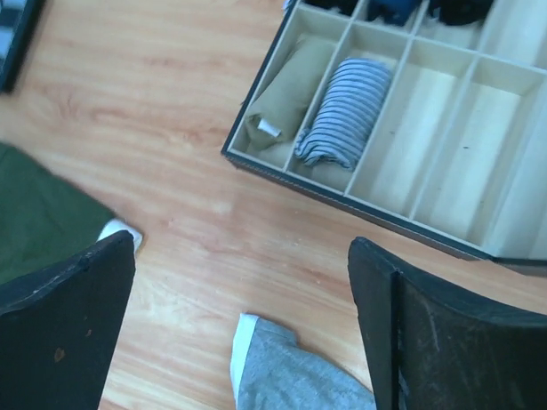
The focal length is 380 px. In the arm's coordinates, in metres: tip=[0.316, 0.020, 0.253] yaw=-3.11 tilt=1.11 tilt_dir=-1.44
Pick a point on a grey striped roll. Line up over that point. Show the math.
Grey striped roll: at (331, 142)
Going straight down, the gripper lands at: (298, 266)
Offset right in the image ≈ 0.037 m
Offset up in the image ≈ 0.102 m
Image right, in the arm's axes = (cos(yaw), sin(yaw)) = (cos(-3.11), sin(-3.11)) = (-1.000, -0.032)
Image up, in the arm's axes = (-sin(yaw), cos(yaw)) = (0.032, -1.000)
Move = offset right × image right + offset up × image up = 0.037 × (-1.000, -0.032) + 0.102 × (0.032, -1.000) = (-0.034, -0.103) m
New position = tip + move = (0.316, 0.020) + (-0.034, -0.103) = (0.282, -0.083) m
Distance to move = √((-0.034)² + (-0.103)²) = 0.108 m
Lined up to begin with (within 0.02 m)? 0.108 ≥ 0.02, so no
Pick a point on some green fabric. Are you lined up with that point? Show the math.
Green fabric: at (38, 221)
Going straight down, the gripper lands at: (298, 266)
Offset right in the image ≈ -0.299 m
Offset up in the image ≈ 0.054 m
Image right, in the arm's axes = (cos(yaw), sin(yaw)) = (cos(-3.11), sin(-3.11)) = (-1.000, -0.032)
Image up, in the arm's axes = (-sin(yaw), cos(yaw)) = (0.032, -1.000)
Move = offset right × image right + offset up × image up = -0.299 × (-1.000, -0.032) + 0.054 × (0.032, -1.000) = (0.301, -0.044) m
New position = tip + move = (0.316, 0.020) + (0.301, -0.044) = (0.617, -0.024) m
Distance to move = √(0.301² + (-0.044)²) = 0.304 m
Lined up (within 0.02 m)? 0.304 ≥ 0.02, so no
